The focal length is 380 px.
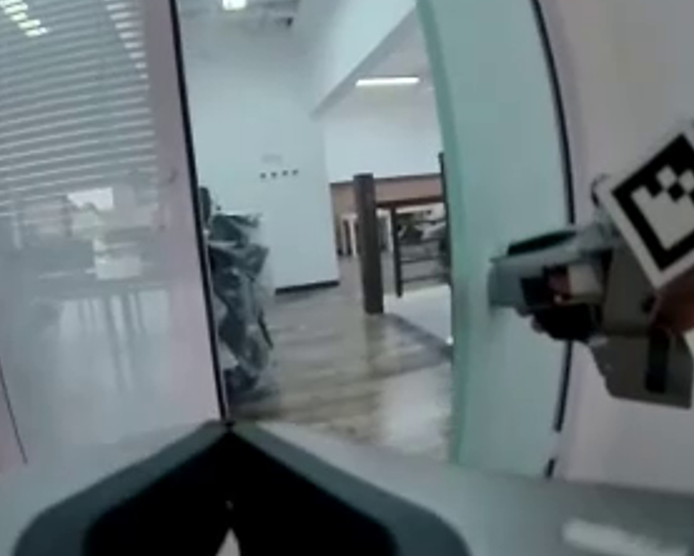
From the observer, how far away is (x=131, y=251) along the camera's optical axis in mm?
556

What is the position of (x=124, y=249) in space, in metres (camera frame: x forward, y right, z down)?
(0.550, -0.366, -0.044)

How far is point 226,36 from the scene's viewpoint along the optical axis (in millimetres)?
3626

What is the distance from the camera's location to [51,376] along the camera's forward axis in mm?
531

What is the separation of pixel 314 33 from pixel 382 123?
4.395 feet

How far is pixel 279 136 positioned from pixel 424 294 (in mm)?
2268

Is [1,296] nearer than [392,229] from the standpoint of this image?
Yes

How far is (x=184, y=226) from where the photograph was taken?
0.580m

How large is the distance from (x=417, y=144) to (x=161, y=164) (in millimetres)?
4360

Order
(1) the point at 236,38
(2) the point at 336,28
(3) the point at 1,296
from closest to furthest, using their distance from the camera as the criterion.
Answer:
(3) the point at 1,296, (2) the point at 336,28, (1) the point at 236,38

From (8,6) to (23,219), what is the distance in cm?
41.9

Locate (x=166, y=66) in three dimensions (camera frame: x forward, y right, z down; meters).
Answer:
(0.525, -0.284, -0.364)

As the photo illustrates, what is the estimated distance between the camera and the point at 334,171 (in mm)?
4251

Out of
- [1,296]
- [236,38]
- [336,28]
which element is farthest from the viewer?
[236,38]

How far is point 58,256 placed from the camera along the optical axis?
1.663 feet

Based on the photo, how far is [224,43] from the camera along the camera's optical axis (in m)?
3.631

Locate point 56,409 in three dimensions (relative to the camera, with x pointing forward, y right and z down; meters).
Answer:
(0.543, -0.513, 0.267)

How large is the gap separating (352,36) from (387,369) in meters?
2.469

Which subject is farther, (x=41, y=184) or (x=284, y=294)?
(x=284, y=294)

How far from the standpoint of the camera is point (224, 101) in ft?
12.265

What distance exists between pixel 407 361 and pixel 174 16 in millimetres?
2172

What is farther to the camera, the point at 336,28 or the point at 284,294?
the point at 284,294

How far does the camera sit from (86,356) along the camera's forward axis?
0.552m
